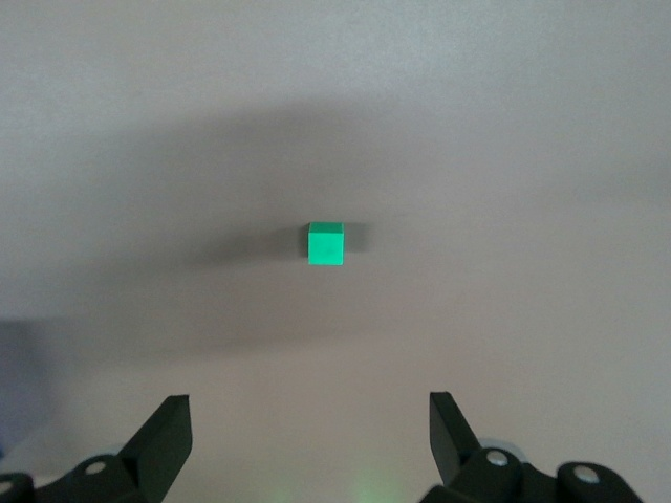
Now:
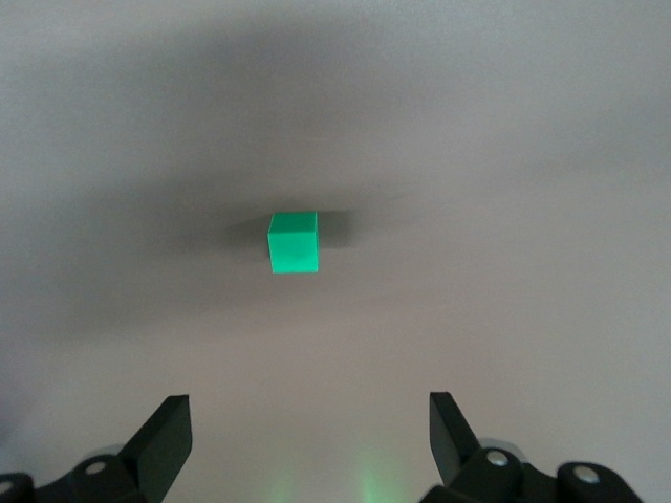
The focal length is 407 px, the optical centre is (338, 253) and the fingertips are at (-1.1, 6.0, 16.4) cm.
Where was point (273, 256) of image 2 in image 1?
[310, 250]
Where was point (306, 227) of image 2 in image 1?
[336, 230]
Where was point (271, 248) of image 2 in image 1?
[309, 244]
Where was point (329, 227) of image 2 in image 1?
[351, 236]
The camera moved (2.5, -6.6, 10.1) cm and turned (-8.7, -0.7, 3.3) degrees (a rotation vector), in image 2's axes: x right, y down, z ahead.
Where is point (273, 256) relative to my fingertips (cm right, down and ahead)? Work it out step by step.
In image 1: (310, 250)
Lens distortion: small
Corrected for the turn = (310, 250) rotated by (8.7, 0.7, -3.3) degrees = (313, 189)
Parallax in y = 189 − 256 = -67 px
Pixels from centre = 189 − 253 = -64 px
Depth = (focal length × move down − pixels from centre × move ahead) ÷ parallax = (407 × (-6.6) − (-64) × 10.1) ÷ (-67) = (-2686.2 − (-646.4)) ÷ (-67) = -2039.8 ÷ (-67) = 30.4 cm
Right of the camera = (x − centre x) × depth ÷ focal length = (273 − 338) × 30.4 ÷ 407 = -4.9 cm
Down from the camera = (y − centre y) × depth ÷ focal length = (256 − 253) × 30.4 ÷ 407 = 0.2 cm
From the fingertips = (right, down, depth) − fingertips = (-4.9, 0.2, 30.4) − (-1.1, 6.0, 16.4) = (-3.8, -5.8, 14.0) cm
Would the fingertips close on that exact spot? no
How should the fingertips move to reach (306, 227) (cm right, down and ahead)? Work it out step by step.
In image 1: (336, 230)
Lens distortion: small
Corrected for the turn = (336, 230) rotated by (8.7, 0.7, -3.3) degrees = (338, 167)
Parallax in y = 167 − 227 = -60 px
Pixels from centre = 167 − 253 = -86 px
Depth = (focal length × move down − pixels from centre × move ahead) ÷ parallax = (407 × (-6.6) − (-86) × 10.1) ÷ (-60) = (-2686.2 − (-868.6)) ÷ (-60) = -1817.6 ÷ (-60) = 30.3 cm
Right of the camera = (x − centre x) × depth ÷ focal length = (306 − 338) × 30.3 ÷ 407 = -2.4 cm
Down from the camera = (y − centre y) × depth ÷ focal length = (227 − 253) × 30.3 ÷ 407 = -1.9 cm
From the fingertips = (right, down, depth) − fingertips = (-2.4, -1.9, 30.3) − (-1.1, 6.0, 16.4) = (-1.3, -7.9, 13.9) cm
Would the fingertips close on that exact spot? no
